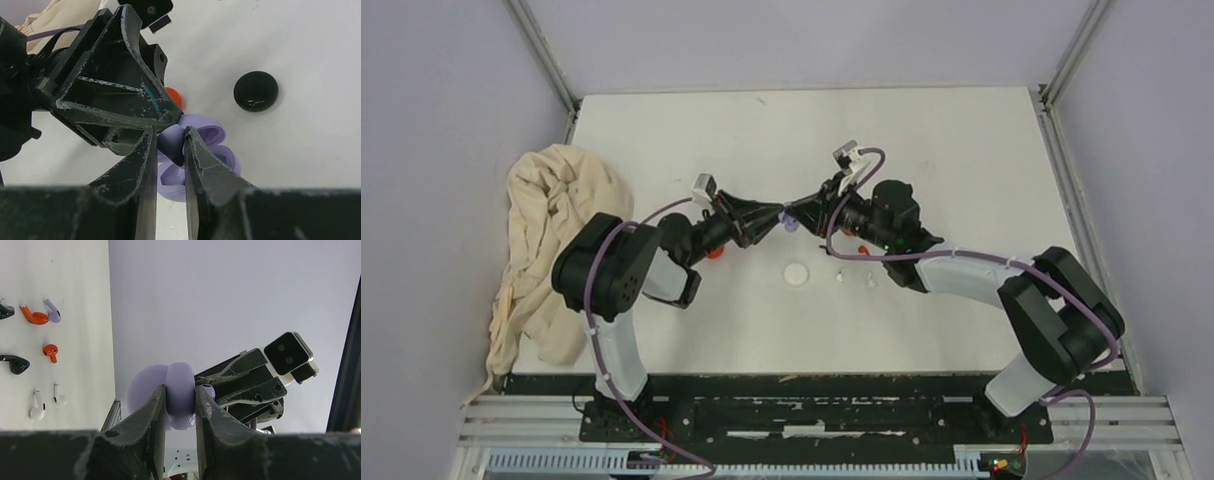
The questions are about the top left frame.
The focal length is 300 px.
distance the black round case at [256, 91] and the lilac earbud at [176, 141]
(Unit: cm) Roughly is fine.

20 cm

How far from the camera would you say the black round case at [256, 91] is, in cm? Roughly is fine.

32 cm

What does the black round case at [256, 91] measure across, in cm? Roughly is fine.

5 cm

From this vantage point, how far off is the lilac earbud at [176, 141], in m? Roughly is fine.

0.14 m

